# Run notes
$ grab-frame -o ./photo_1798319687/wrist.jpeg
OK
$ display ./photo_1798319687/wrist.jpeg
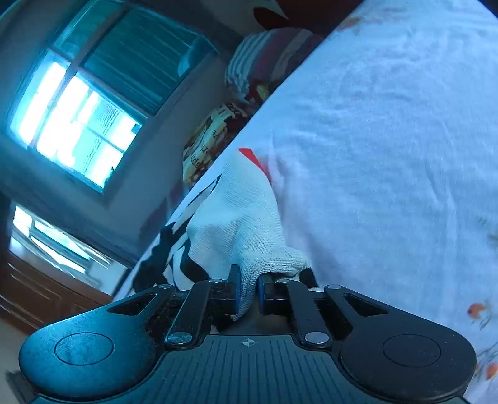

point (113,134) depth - 1.64 metres.
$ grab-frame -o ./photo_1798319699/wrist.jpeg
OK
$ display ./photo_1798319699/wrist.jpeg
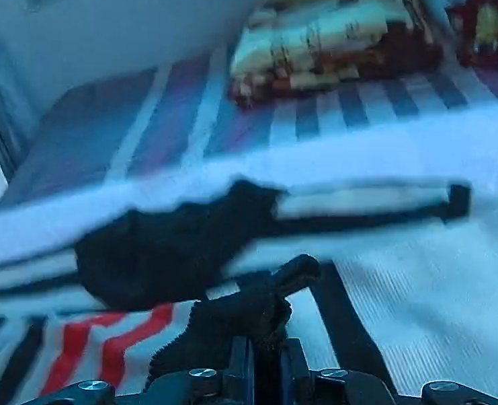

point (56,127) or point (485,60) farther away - Point (56,127).
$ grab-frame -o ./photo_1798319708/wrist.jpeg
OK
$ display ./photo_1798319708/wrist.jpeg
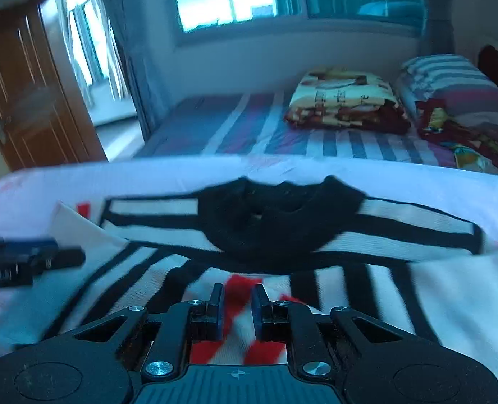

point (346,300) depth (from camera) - 0.16 metres.
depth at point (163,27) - 1.43 metres.
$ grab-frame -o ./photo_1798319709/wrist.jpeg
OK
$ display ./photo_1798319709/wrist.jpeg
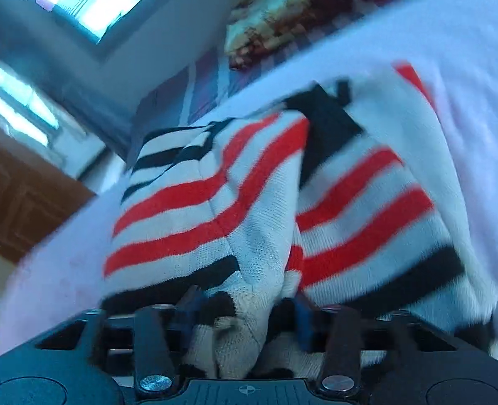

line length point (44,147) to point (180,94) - 2.85 metres.
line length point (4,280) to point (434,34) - 2.50 metres.
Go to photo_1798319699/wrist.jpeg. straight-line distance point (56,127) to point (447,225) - 1.50 metres.
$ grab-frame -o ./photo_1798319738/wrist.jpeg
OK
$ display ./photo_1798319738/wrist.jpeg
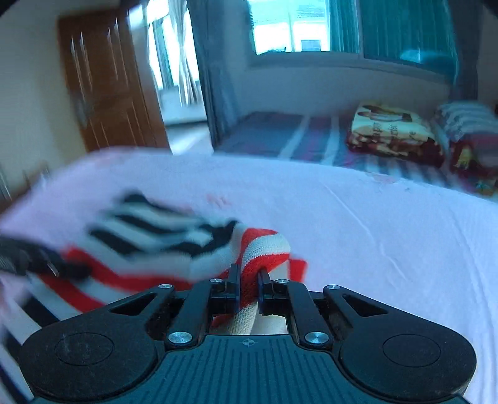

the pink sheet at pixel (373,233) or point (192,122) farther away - Point (192,122).
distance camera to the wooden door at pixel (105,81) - 1.48 metres.
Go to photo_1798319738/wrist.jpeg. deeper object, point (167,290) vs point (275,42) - Point (275,42).
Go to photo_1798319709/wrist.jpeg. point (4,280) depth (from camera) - 1.65 metres.
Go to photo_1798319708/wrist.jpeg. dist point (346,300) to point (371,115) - 0.95 metres.
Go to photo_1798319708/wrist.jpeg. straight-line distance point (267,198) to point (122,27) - 1.73 metres.
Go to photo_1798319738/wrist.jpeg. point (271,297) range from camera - 0.09 metres.
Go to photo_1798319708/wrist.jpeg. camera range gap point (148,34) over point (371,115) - 0.52 metres.
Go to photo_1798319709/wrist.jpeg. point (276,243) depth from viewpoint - 0.15 metres.
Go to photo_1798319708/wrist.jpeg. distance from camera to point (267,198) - 0.26 metres.
